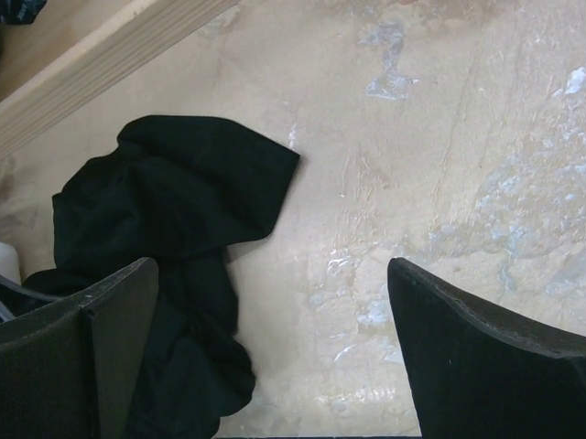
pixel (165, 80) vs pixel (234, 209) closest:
Pixel (234, 209)
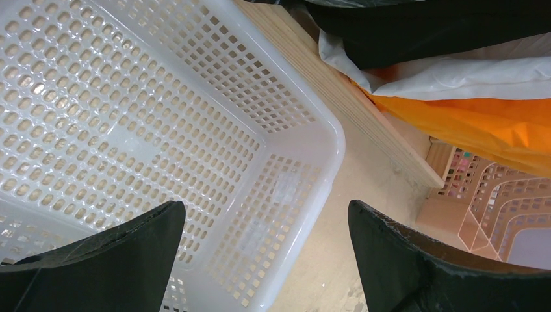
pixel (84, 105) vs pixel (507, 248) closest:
Pixel (84, 105)
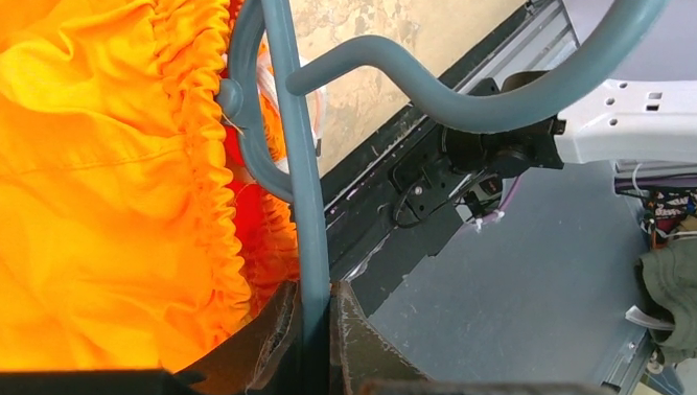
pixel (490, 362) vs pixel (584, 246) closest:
Pixel (490, 362)
